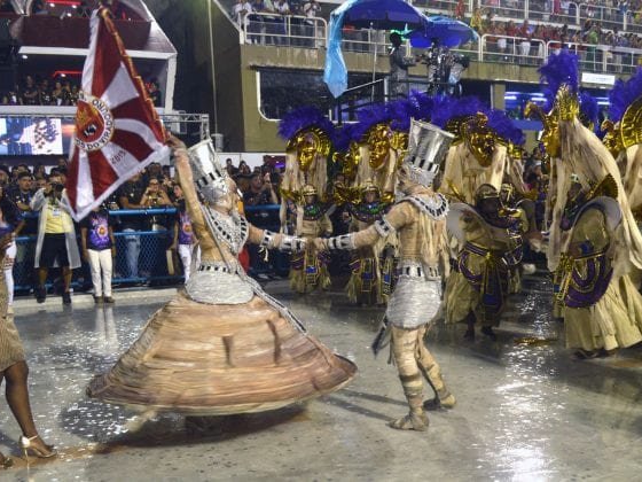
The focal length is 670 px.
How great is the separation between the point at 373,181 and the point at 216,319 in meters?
5.38

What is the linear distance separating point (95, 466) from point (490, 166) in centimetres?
569

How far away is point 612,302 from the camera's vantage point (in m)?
6.14

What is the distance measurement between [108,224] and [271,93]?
1515cm

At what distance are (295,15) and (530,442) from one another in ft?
74.3

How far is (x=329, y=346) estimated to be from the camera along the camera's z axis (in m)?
7.19

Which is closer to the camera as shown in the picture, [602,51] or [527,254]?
[527,254]

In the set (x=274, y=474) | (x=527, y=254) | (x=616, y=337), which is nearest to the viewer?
(x=274, y=474)

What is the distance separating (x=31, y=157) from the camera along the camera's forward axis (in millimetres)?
19174

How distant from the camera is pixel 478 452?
420 centimetres

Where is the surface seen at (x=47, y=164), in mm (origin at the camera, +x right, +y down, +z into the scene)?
(-8063, -2248, 19538)

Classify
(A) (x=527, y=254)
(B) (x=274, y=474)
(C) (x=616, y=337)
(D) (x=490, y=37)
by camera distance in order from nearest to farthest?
(B) (x=274, y=474), (C) (x=616, y=337), (A) (x=527, y=254), (D) (x=490, y=37)

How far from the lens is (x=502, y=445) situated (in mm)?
4312

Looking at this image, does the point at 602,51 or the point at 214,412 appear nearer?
the point at 214,412

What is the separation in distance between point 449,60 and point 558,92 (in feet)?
33.4

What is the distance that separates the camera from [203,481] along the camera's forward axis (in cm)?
386

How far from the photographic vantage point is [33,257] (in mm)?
10458

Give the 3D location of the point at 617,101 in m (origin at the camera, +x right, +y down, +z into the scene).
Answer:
(2.95, -1.38, 6.66)

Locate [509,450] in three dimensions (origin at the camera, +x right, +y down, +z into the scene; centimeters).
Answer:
(119, 132, 423)

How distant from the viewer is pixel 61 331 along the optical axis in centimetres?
832

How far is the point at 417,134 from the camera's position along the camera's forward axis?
4540 millimetres

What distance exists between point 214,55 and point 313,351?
23038 mm

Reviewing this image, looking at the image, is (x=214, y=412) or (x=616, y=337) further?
(x=616, y=337)
